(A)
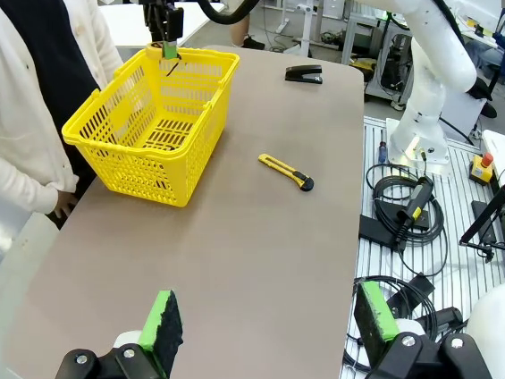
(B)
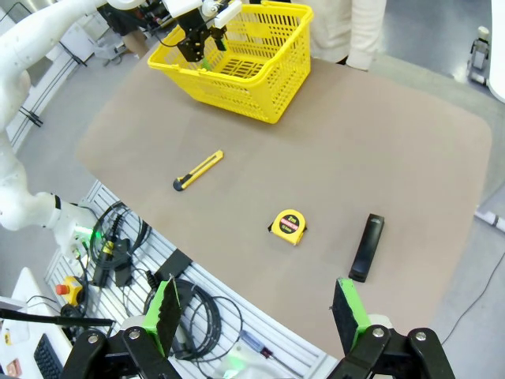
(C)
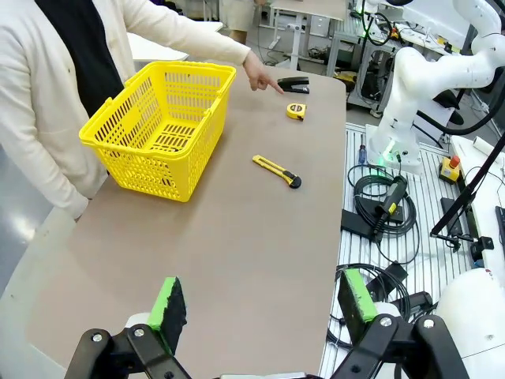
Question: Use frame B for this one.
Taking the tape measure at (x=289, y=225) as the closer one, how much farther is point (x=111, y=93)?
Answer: 206.6 centimetres

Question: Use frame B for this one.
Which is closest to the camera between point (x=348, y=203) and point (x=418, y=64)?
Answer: point (x=348, y=203)

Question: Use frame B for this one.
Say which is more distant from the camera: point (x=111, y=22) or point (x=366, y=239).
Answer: point (x=111, y=22)

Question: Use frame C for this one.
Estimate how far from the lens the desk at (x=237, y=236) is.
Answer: 60.1 centimetres

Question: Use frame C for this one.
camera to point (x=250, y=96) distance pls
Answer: 93.9 centimetres

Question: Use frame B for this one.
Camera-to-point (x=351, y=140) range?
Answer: 58.2 centimetres

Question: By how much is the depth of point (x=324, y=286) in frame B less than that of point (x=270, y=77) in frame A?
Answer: 49.3 centimetres

